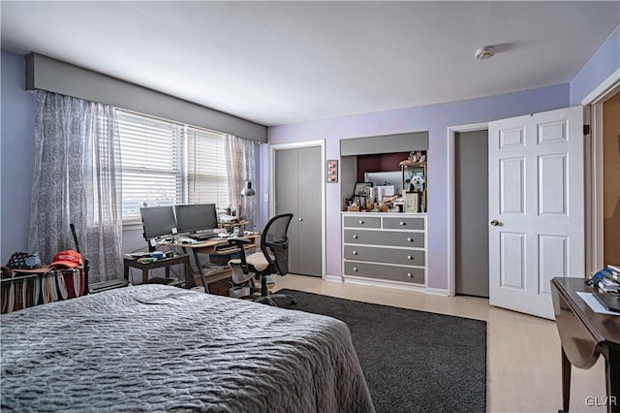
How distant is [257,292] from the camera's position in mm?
4031

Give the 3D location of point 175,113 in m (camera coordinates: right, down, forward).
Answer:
(-1.54, -1.06, 3.67)

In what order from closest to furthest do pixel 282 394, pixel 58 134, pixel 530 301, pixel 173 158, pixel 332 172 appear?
1. pixel 282 394
2. pixel 58 134
3. pixel 530 301
4. pixel 173 158
5. pixel 332 172

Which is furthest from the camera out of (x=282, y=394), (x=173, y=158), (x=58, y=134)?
(x=173, y=158)

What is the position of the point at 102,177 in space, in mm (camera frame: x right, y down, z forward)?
(-1933, -266, 2967)

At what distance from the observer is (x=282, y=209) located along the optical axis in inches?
205

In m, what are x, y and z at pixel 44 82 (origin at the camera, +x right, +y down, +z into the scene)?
(-2.14, -0.99, 2.56)

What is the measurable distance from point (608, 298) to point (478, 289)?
2687mm

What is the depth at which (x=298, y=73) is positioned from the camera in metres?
2.97

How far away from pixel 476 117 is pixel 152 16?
341 centimetres

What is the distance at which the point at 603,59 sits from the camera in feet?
8.10

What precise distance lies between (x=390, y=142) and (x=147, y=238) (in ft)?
10.3

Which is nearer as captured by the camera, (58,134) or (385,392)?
(385,392)

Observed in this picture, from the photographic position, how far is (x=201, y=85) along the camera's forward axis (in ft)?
10.8

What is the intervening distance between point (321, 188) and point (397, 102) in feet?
5.34

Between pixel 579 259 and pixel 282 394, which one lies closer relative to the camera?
pixel 282 394

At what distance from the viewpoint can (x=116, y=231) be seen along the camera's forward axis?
10.1 feet

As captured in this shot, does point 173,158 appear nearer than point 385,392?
No

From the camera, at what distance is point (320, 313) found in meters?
3.22

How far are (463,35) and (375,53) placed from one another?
2.11ft

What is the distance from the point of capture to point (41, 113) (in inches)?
102

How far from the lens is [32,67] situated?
2.52 meters

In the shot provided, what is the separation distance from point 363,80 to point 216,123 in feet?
6.80
